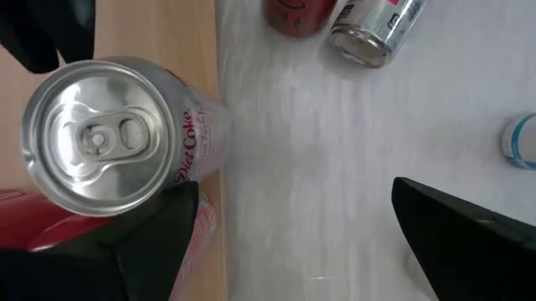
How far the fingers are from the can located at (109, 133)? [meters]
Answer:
Around 0.071 m.
